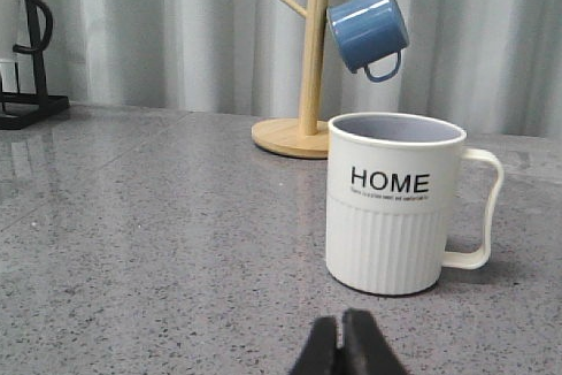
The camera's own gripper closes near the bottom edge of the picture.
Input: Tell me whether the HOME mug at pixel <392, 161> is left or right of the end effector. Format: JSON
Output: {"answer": "right"}
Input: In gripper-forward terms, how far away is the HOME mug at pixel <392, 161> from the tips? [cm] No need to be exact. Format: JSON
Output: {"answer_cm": 19}
